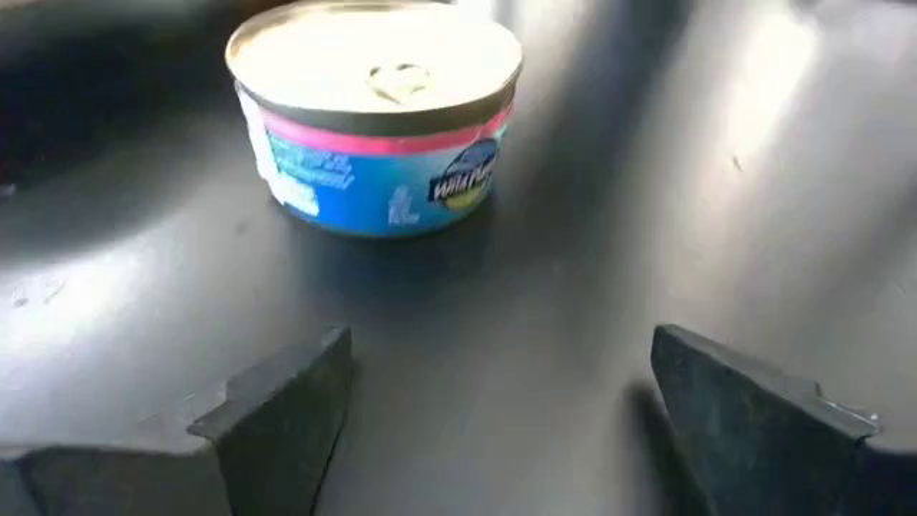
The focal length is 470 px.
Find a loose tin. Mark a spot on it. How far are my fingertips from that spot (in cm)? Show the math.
Where the fingertips would meet: at (505, 343), depth ≈ 11.0 cm
Loose tin: at (376, 116), depth ≈ 10.9 cm
Forward = object depth - fingertip depth = 10.9 - 11.0 = -0.1 cm
Right of the fingertips ≈ -3.1 cm
Down from the fingertips ≈ -5.4 cm
Straight-line distance = sqrt(forward^2 + right^2 + down^2) = sqrt((-0.1)^2 + (-3.1)^2 + (-5.4)^2) = 6.2 cm
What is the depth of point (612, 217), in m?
0.161
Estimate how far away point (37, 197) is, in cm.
14.2
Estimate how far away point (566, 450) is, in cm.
10.4
